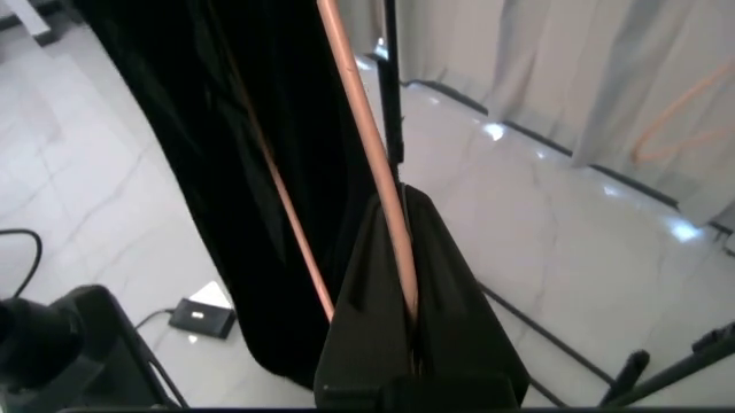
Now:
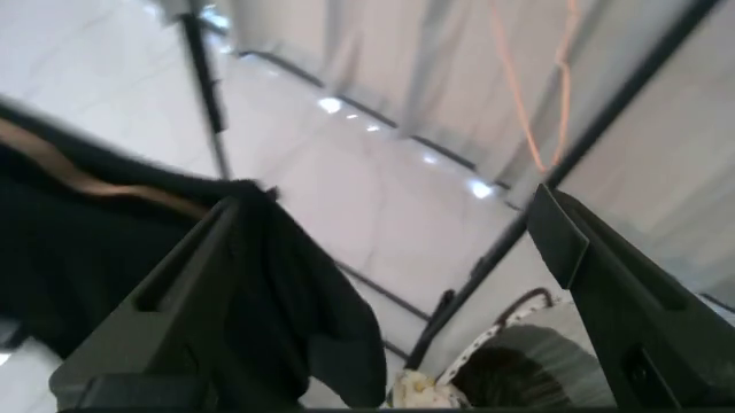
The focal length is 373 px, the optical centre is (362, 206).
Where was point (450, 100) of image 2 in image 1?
[645, 124]
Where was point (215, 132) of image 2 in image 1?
[395, 164]
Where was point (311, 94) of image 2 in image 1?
[475, 121]
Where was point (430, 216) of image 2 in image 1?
[613, 258]
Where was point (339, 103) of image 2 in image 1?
[503, 130]
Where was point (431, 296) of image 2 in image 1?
[615, 357]
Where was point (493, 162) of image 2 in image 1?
[705, 199]
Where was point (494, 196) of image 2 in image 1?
[704, 240]
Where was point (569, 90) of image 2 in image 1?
out of view
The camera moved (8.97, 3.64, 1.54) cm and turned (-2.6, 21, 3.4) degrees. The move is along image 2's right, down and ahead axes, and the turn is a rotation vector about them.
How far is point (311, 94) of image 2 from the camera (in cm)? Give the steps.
Same point in image 1: (475, 121)
Lens distortion: small
Without the rotation = (475, 121) rotated by (2.6, -21, -3.4) degrees = (330, 104)
Shift in x = 330 − 311 = 19 px
Pixels from centre = 330 − 362 = -32 px
Depth = (focal length × move right − pixels from centre × move ahead) ÷ shift = (373 × 8.97 − (-32) × 1.54) ÷ 19 = (3345.81 − (-49.28)) ÷ 19 = 3395.09 ÷ 19 = 178.7 cm
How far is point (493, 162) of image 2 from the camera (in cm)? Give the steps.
Same point in image 1: (705, 199)
Lens distortion: too large to triangulate
Depth ≈ 146.5 cm
